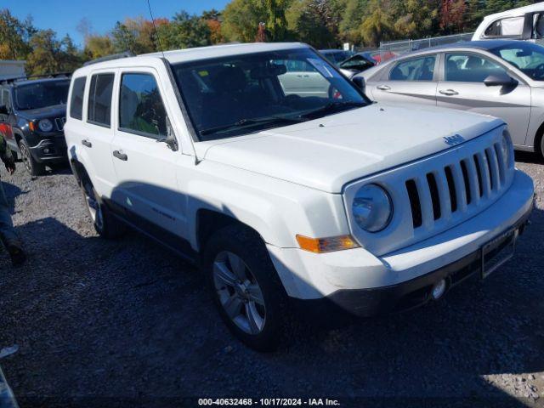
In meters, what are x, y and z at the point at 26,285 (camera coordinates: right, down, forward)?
(-2.39, 0.79, 4.56)

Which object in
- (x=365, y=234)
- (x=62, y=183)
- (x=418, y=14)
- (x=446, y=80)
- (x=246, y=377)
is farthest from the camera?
(x=418, y=14)

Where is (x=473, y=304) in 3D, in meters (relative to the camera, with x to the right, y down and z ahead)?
(1.42, 0.71, 3.29)

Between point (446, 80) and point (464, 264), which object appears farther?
point (446, 80)

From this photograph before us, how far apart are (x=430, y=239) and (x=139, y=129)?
2417mm

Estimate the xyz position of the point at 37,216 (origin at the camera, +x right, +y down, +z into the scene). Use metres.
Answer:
(-3.37, 0.18, 6.73)

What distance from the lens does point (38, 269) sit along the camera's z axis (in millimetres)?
4891

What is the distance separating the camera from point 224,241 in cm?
286

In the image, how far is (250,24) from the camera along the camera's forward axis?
178ft

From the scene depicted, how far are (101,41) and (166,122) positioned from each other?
250 ft

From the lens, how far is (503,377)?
2598 millimetres

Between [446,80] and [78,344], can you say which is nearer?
[78,344]

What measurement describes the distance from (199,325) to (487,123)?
245 centimetres

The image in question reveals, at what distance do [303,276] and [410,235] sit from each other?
59cm

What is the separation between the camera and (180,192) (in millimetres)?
3227

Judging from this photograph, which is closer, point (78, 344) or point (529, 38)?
point (78, 344)

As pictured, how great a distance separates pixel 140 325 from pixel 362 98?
2577 millimetres

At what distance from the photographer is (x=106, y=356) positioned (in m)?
3.24

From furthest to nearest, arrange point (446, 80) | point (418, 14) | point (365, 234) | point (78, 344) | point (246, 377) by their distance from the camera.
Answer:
point (418, 14), point (446, 80), point (78, 344), point (246, 377), point (365, 234)

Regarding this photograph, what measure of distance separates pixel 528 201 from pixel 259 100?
198 centimetres

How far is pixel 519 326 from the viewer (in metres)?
2.99

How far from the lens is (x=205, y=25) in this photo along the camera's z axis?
58.5m

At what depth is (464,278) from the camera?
8.54 feet
